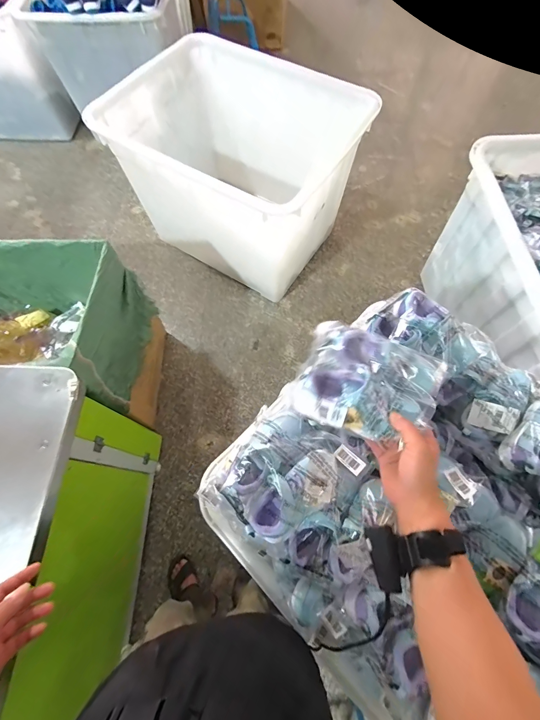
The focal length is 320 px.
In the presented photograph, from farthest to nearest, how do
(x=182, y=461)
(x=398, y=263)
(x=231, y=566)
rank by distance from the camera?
(x=398, y=263) → (x=182, y=461) → (x=231, y=566)

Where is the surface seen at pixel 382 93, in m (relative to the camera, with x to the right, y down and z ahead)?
(0.725, -1.715, 2.057)

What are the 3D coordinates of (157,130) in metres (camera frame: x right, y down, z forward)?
(-0.473, -0.970, 1.352)

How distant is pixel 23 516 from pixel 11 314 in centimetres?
100.0

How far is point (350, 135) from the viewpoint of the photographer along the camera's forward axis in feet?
3.662

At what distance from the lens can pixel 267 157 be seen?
181.7cm

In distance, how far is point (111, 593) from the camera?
973 millimetres

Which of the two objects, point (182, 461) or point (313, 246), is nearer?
point (182, 461)

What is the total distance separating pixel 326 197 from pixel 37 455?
1.333m

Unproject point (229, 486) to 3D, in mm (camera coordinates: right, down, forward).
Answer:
(-67, 210, 530)

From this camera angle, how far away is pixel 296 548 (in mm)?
537

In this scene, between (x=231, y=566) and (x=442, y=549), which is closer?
(x=442, y=549)

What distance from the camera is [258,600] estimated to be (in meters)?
0.601

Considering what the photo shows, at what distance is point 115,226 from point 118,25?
0.907 meters

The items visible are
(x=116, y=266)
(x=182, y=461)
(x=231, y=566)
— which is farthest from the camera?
(x=182, y=461)

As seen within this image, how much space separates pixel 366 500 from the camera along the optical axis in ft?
1.798

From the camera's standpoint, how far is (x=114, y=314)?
1.016 m

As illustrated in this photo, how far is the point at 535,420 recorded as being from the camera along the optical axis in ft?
1.898

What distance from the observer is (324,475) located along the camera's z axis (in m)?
0.526

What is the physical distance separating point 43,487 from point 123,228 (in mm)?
1624

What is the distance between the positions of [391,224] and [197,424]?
1.482m

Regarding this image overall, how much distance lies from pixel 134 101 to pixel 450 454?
5.548ft

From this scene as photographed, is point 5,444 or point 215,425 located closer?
point 5,444
